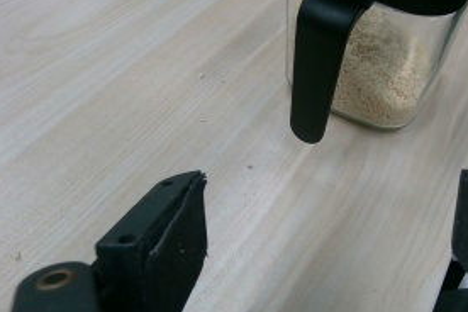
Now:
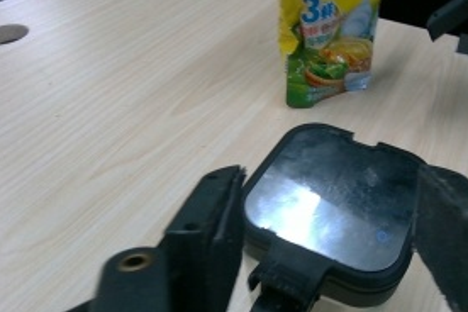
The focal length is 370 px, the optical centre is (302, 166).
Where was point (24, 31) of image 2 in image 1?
out of view
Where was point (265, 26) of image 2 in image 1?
out of view
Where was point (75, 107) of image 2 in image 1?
out of view
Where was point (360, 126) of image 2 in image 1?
out of view
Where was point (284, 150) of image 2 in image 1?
out of view
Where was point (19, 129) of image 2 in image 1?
out of view
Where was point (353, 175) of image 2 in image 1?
out of view
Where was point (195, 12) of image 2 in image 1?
out of view
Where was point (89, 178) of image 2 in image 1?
out of view
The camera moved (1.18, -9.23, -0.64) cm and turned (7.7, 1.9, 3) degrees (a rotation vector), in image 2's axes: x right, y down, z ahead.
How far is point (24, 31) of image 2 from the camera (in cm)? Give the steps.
Match in image 1: out of view, so can't triangulate
Depth by eye ≈ 41.5 cm
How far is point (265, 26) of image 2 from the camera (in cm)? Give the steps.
Match in image 1: out of view, so can't triangulate
Depth by eye ≈ 44.3 cm
